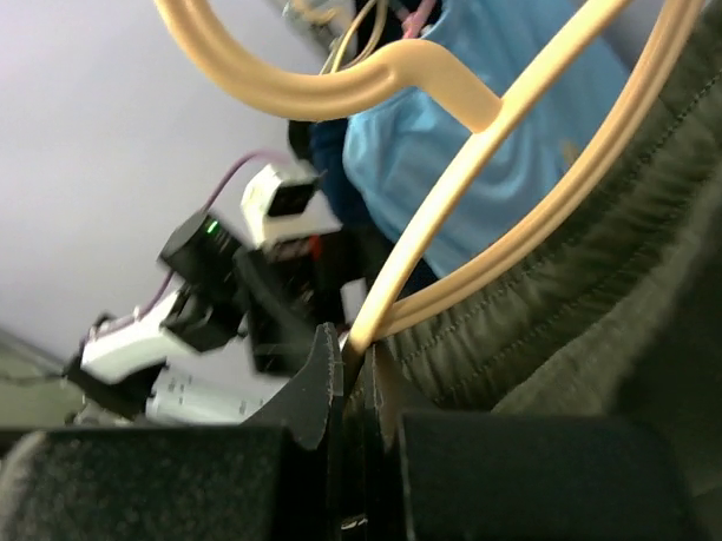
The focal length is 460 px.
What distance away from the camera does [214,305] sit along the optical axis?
45.7 cm

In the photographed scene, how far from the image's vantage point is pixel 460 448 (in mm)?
36

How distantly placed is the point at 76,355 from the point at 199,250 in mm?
305

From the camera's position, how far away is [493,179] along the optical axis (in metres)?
0.55

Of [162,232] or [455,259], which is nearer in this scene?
[455,259]

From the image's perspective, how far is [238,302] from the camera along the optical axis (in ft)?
1.49

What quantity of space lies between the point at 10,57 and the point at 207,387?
551 millimetres

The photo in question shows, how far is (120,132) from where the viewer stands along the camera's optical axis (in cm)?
74.2

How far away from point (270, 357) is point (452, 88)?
279mm

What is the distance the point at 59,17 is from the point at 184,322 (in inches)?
20.68

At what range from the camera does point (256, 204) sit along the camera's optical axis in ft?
1.21

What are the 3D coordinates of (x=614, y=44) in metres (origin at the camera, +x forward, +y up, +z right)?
(0.701, 0.346, 0.386)

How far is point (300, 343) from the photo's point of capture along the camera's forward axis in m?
0.33

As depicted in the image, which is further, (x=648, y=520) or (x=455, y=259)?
(x=455, y=259)

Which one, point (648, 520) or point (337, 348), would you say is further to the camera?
point (337, 348)

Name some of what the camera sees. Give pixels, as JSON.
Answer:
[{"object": "shorts", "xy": [592, 330]}, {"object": "hanger", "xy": [447, 205]}]

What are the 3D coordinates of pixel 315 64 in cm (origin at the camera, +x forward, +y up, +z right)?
(80.5, 35.9, -7.9)

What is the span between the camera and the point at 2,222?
73.2cm
